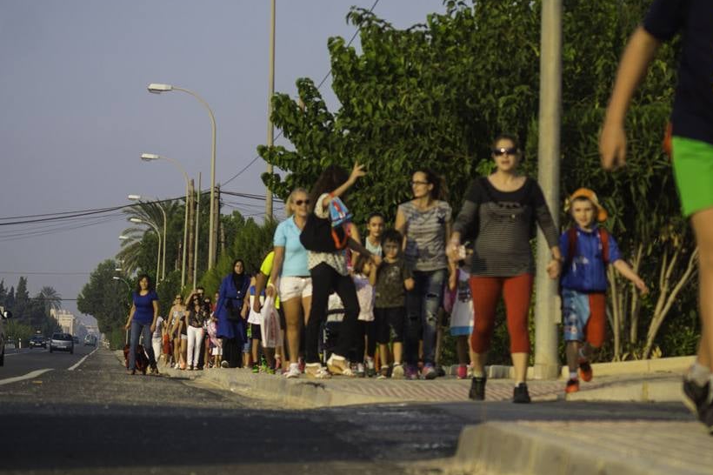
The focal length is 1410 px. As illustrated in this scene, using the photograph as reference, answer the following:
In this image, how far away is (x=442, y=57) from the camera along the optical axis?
65.6ft

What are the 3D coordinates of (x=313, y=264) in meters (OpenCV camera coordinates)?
(-0.43, 0.27, 14.16)

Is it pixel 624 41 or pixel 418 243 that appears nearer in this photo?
pixel 418 243

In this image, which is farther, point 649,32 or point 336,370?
point 336,370

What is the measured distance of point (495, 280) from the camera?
32.2 feet

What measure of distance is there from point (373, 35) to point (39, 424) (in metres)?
15.2

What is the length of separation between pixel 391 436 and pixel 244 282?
15.2 m

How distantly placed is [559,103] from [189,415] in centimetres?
629

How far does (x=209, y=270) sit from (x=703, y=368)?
4370 cm

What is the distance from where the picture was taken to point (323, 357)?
68.9ft

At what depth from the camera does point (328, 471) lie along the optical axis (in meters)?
5.83

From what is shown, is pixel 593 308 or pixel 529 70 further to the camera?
pixel 529 70

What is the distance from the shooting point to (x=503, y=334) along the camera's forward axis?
20.4 metres

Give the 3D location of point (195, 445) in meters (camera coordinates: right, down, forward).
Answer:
(-0.75, 0.97, 6.61)

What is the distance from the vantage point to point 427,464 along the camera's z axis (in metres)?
6.33

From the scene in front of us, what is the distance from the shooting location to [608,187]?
1688 centimetres

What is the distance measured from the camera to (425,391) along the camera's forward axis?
11481 millimetres

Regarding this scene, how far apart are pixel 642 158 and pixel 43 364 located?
26.6 meters

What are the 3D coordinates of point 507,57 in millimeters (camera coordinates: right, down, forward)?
(1986, -2364, 18551)

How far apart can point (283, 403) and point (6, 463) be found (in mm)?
7008

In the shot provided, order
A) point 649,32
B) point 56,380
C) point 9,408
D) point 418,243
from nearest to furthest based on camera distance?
point 649,32
point 9,408
point 418,243
point 56,380

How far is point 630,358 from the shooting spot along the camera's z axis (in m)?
18.2

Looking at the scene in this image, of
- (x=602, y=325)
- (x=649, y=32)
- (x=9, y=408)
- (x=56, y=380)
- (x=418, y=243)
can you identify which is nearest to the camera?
(x=649, y=32)
